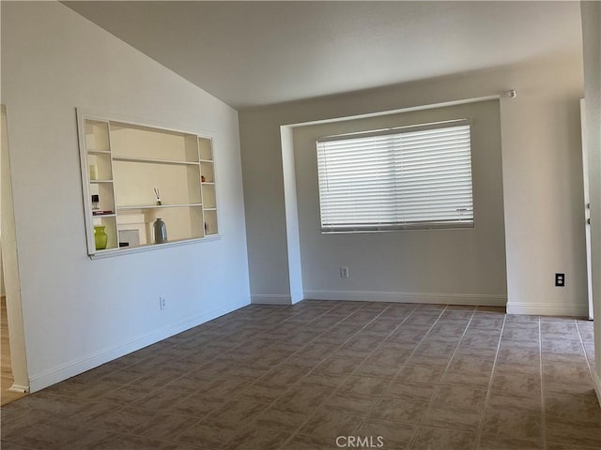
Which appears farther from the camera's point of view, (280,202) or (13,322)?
(280,202)

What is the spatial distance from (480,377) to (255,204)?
3420mm

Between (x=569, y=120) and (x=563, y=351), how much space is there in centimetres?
209

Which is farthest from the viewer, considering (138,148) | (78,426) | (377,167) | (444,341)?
(138,148)

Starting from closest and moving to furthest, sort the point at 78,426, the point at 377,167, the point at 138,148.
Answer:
1. the point at 78,426
2. the point at 377,167
3. the point at 138,148

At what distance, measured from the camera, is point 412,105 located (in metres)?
4.96

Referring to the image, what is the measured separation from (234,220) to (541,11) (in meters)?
3.64

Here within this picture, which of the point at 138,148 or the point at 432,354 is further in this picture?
the point at 138,148

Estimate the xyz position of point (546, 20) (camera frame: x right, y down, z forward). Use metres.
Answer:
(1.82, -1.52, 3.60)

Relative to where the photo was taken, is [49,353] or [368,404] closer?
[368,404]

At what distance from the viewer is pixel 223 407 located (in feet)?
9.50

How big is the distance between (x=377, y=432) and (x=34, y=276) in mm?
2490

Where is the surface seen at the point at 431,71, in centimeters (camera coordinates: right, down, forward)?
(124, -145, 457)

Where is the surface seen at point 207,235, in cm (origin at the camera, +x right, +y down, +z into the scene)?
(-101, 12, 522)

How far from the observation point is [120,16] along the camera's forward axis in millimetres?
3766

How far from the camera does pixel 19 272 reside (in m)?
3.24

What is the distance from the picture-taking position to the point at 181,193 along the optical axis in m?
6.34

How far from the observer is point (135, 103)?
4270 mm

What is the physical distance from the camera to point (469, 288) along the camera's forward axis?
202 inches

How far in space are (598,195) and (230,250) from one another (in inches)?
153

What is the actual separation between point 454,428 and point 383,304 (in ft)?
9.76

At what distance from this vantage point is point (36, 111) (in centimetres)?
340

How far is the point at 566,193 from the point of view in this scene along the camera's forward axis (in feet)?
14.4
